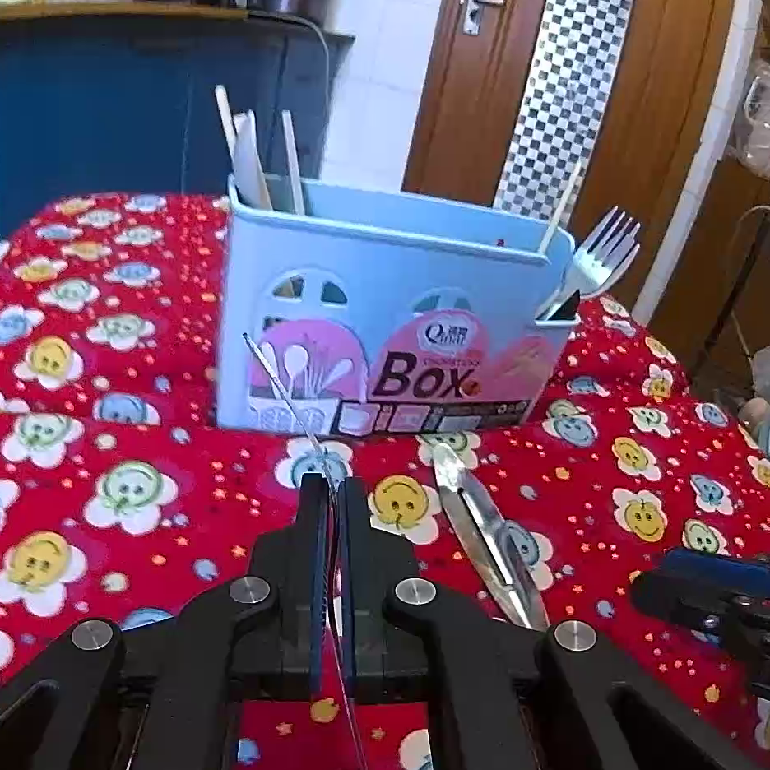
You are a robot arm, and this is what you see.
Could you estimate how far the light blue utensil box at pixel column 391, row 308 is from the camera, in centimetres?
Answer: 21.8 centimetres
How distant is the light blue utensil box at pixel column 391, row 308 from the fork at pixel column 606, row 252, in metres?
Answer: 0.140 metres
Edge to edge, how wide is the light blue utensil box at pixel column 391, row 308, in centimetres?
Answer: 12.5 centimetres
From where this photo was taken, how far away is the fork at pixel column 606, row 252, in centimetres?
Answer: 25.6 centimetres
